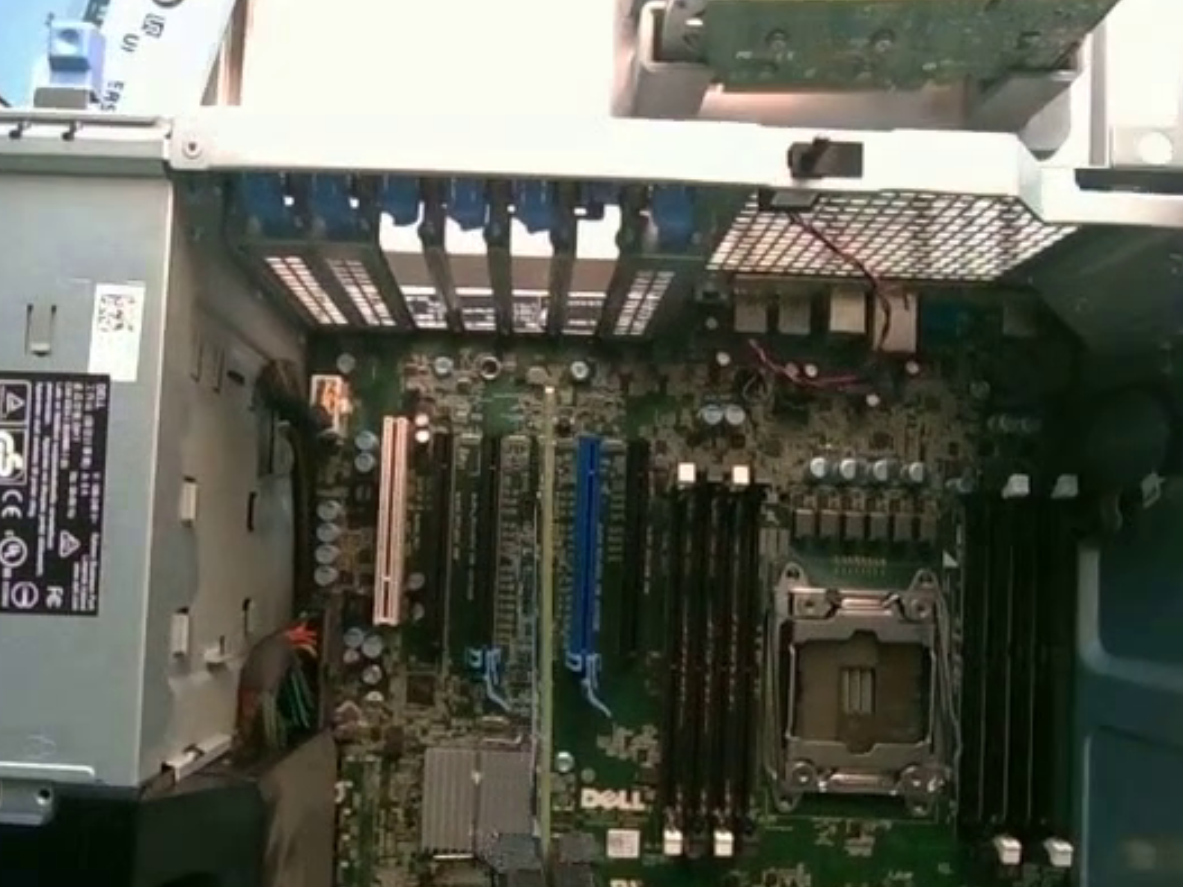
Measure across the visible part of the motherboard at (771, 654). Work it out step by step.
Physical span ≈ 30.8 cm
Edge pixels: (322, 651), (1063, 656)
Span in pixels = √((1063 - 322)² + (656 - 651)²) = 741 px
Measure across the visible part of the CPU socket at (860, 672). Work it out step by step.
Physical span ≈ 8.4 cm
Edge pixels: (856, 793), (863, 589)
Span in pixels = √((863 - 856)² + (793 - 589)²) = 204 px
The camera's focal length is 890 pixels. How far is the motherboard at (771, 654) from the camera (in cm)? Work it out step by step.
Depth = focal length · physical span / span in pixels = 890 · 30.8 / 741 = 37.0 cm
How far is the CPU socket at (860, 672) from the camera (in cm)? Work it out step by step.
Depth = focal length · physical span / span in pixels = 890 · 8.4 / 204 = 36.6 cm
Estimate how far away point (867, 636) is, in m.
0.366
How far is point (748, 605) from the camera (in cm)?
36.9
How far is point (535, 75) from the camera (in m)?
0.401
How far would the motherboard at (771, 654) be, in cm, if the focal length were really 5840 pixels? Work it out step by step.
Depth = focal length · physical span / span in pixels = 5840 · 30.8 / 741 = 242.7 cm
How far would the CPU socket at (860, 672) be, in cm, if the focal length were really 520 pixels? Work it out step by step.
Depth = focal length · physical span / span in pixels = 520 · 8.4 / 204 = 21.4 cm
